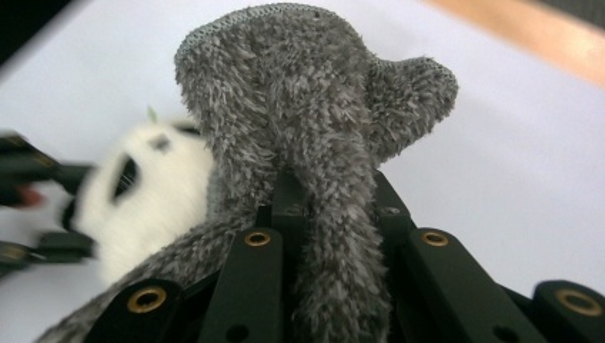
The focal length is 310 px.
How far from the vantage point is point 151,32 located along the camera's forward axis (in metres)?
0.31

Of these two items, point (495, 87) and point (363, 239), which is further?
point (495, 87)

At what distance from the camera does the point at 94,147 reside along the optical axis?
0.28 m

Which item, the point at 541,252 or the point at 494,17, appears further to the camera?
the point at 494,17

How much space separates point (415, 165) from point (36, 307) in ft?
1.05

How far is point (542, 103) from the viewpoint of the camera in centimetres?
23.6

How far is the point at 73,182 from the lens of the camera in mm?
210

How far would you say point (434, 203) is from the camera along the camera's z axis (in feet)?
0.75

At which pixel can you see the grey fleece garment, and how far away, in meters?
(307, 143), 0.089 meters

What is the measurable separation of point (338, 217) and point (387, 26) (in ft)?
0.82

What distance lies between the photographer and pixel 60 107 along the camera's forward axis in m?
0.30

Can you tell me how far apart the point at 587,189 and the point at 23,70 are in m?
0.51

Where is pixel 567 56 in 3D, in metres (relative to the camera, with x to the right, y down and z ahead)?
(0.225, -0.097, 0.261)

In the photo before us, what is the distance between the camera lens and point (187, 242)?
9.2 centimetres

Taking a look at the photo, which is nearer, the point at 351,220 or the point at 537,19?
the point at 351,220

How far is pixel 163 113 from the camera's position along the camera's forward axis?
28.3cm

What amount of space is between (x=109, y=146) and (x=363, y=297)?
289 mm

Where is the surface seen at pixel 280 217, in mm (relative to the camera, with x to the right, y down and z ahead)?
(-5, 12, 78)
